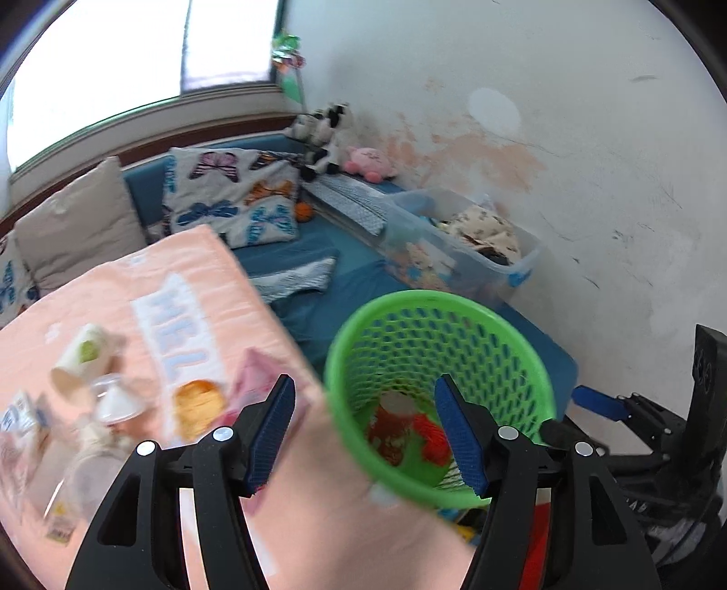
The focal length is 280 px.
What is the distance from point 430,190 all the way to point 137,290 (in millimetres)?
913

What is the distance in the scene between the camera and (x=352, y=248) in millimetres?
1022

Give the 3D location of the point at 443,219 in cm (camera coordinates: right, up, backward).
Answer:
(29.3, 32.7, -95.8)

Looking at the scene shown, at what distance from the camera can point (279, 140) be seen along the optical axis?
1.10 metres

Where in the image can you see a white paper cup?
(79, 361)

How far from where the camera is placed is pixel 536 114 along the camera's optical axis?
0.54 metres

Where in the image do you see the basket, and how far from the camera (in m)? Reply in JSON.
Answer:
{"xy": [536, 365], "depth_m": 0.304}

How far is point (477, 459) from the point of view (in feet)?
0.22

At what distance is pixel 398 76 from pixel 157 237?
1.19 m

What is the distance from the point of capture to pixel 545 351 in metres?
0.72

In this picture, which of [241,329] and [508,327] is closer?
[241,329]

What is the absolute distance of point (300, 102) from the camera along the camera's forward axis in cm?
122.7

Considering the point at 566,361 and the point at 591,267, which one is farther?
the point at 566,361

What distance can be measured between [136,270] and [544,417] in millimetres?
630

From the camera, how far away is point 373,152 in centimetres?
103.0

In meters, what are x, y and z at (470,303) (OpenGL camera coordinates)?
(0.148, 0.007, -0.366)

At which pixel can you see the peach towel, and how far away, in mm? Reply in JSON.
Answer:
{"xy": [181, 290], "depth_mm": 335}

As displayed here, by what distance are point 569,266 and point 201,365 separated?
35.76 inches

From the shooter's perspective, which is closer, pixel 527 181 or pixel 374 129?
pixel 527 181

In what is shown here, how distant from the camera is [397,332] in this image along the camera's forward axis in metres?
0.39
